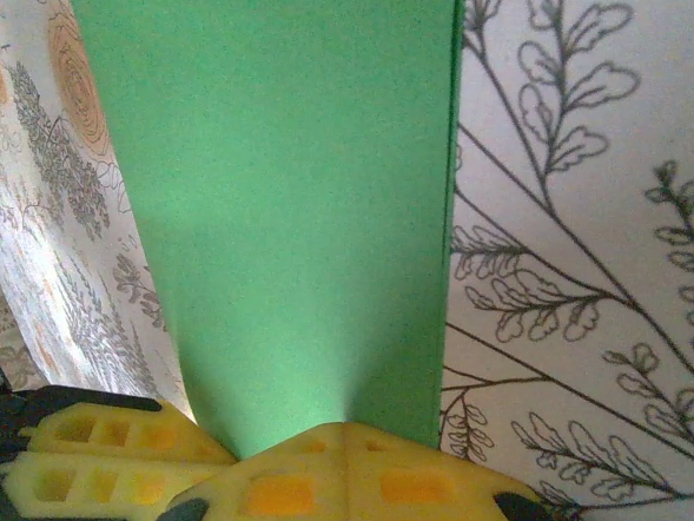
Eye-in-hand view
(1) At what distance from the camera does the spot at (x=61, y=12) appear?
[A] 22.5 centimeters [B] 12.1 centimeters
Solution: B
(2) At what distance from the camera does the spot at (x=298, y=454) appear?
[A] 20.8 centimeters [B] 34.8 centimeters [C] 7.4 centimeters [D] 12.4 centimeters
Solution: C
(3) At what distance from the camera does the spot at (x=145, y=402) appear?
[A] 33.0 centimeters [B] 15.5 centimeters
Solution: B
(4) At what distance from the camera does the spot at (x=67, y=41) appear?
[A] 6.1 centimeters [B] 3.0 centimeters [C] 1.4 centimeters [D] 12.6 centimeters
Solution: D
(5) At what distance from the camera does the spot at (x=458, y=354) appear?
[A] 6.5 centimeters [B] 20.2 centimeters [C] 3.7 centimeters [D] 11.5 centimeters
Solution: A
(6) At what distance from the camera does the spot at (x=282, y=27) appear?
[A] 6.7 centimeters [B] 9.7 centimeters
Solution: A
